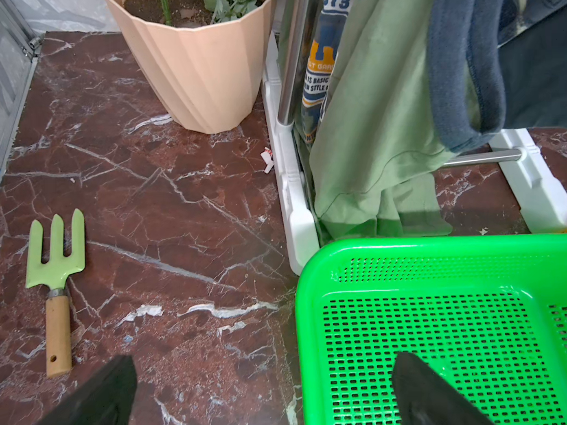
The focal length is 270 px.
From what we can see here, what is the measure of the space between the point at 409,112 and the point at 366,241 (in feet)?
0.467

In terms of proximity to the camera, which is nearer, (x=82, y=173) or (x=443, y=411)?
(x=443, y=411)

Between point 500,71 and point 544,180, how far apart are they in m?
0.353

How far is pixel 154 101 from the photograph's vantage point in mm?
441

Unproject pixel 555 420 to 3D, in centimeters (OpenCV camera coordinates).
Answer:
(31.8, 22.9, 34.5)

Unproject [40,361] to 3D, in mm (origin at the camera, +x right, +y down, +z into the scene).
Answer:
(-282, 162, 293)

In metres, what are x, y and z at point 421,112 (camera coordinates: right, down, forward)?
(0.084, -0.057, 0.175)

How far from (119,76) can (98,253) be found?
0.294 meters

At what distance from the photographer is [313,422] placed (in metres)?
0.229

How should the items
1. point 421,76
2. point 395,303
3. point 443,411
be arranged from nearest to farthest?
1. point 443,411
2. point 421,76
3. point 395,303

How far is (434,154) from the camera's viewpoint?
0.192 meters

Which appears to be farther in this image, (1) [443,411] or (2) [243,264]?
(2) [243,264]

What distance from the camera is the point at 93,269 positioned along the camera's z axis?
336 millimetres

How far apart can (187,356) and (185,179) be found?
22.5 cm

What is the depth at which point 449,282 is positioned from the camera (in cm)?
37.2

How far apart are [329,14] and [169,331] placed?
0.356 m

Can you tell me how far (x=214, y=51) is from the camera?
28.2 centimetres

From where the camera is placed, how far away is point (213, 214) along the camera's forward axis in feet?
1.262

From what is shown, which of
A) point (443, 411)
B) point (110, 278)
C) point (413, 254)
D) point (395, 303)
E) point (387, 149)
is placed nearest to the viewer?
point (443, 411)

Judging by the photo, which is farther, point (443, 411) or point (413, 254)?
point (413, 254)

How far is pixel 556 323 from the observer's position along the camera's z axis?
375 mm

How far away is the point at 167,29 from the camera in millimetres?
252

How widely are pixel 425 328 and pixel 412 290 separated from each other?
4.5 cm
